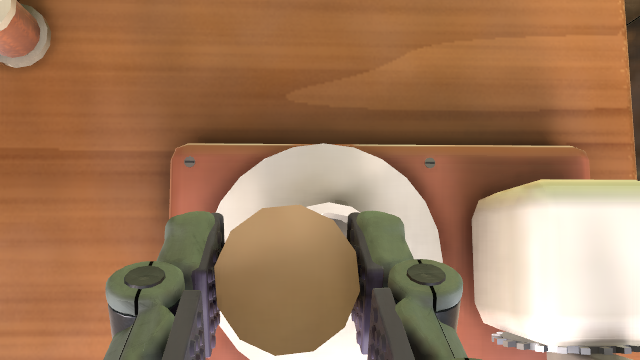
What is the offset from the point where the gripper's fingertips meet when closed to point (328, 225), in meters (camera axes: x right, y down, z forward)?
(0.009, -0.016, -0.015)

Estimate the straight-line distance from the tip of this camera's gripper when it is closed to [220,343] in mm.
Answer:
142

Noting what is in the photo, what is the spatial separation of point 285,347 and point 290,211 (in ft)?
0.09

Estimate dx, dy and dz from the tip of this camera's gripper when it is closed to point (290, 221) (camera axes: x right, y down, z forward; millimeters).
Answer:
(2, -17, -15)

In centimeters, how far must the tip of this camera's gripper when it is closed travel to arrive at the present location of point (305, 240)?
2.1

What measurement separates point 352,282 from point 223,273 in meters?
0.03

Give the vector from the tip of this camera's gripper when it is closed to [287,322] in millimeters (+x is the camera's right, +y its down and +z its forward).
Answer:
(1, 3, -17)

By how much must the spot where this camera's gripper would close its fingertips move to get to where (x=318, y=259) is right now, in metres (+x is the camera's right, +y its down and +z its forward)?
(0.007, -0.009, -0.015)

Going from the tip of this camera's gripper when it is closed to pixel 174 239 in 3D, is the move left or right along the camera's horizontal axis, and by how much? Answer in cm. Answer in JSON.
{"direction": "left", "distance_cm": 2.5}

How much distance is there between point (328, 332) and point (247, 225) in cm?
2.7

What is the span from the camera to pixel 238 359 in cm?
26.6

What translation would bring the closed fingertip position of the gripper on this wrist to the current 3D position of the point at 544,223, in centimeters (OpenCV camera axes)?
(8.6, -1.0, 7.6)

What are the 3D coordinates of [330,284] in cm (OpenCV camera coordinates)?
(0.2, 2.1, 12.2)

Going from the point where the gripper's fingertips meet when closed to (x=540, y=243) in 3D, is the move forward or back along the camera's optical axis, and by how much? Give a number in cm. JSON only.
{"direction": "forward", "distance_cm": 7.5}

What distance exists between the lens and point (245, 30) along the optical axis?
0.32 metres

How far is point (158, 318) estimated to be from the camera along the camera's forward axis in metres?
0.11

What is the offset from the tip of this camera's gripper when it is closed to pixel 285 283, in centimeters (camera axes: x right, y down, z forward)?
(0.1, -0.5, -1.7)

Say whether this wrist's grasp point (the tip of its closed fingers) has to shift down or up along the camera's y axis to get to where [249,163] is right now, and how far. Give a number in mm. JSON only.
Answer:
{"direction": "up", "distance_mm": 33}

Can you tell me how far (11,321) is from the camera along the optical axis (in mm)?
291

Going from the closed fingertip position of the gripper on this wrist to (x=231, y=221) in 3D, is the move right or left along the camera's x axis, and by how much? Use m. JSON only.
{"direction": "left", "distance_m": 0.031}
